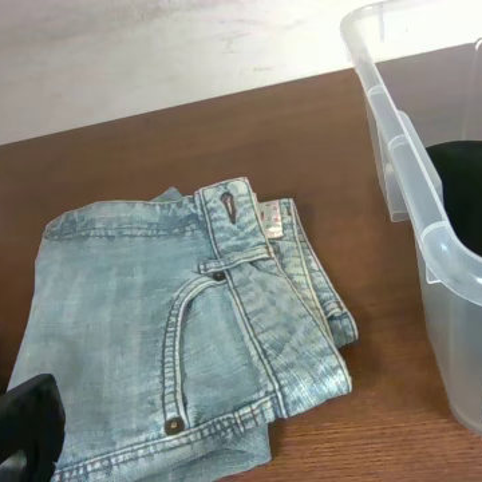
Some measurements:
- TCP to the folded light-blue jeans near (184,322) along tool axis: 153 millimetres.
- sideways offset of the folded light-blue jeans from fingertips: Left: 58 millimetres.
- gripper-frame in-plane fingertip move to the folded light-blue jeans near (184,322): Left: 58 millimetres, then down: 93 millimetres.
